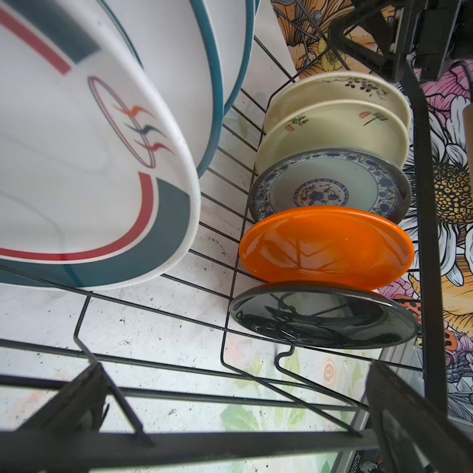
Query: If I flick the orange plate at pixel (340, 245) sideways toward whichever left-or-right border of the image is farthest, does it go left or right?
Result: left
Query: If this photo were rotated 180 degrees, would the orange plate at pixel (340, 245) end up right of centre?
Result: no
